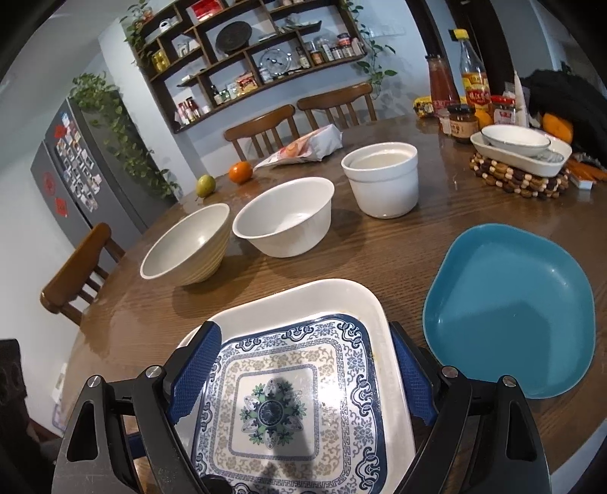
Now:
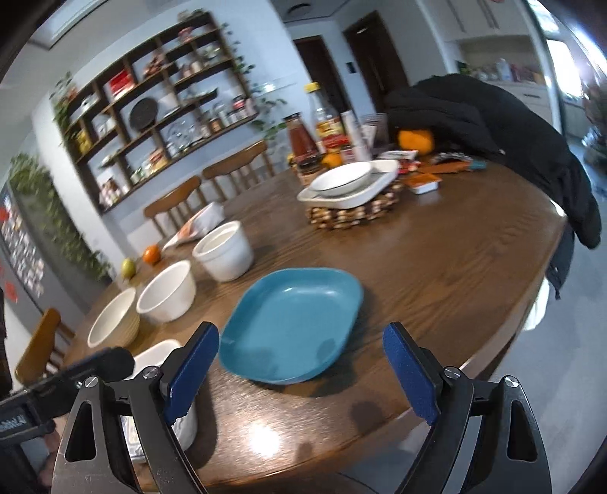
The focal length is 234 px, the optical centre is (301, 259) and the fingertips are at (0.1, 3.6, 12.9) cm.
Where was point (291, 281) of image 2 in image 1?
[507, 243]
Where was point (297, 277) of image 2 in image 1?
[516, 240]
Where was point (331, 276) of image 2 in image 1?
[554, 251]
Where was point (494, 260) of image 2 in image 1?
out of view
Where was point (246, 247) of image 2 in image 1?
[417, 180]
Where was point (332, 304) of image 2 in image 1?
[559, 290]
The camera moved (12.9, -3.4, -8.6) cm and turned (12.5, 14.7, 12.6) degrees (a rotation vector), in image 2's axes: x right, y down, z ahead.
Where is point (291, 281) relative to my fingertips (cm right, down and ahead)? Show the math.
Match in image 1: (507, 243)
Lens distortion: too large to triangulate
Depth by eye ≈ 25.8 cm
Right of the camera = (x - centre x) × depth / focal length = (291 - 301) × 25.8 / 234 = -1.1 cm
Down from the camera = (y - centre y) × depth / focal length = (281 - 259) × 25.8 / 234 = 2.4 cm
From the fingertips = (right, down, depth) - fingertips = (-1.1, 2.4, 25.8) - (0.1, 3.6, 12.9) = (-1.2, -1.2, 12.9) cm
Between the fingers? no
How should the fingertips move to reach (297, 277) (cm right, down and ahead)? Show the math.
Match in image 1: (516, 240)
Lens distortion: too large to triangulate
Depth by eye ≈ 25.4 cm
Right of the camera = (x - centre x) × depth / focal length = (297 - 301) × 25.4 / 234 = -0.4 cm
Down from the camera = (y - centre y) × depth / focal length = (277 - 259) × 25.4 / 234 = 2.0 cm
From the fingertips = (right, down, depth) - fingertips = (-0.4, 2.0, 25.4) - (0.1, 3.6, 12.9) = (-0.5, -1.6, 12.5) cm
Between the fingers? no
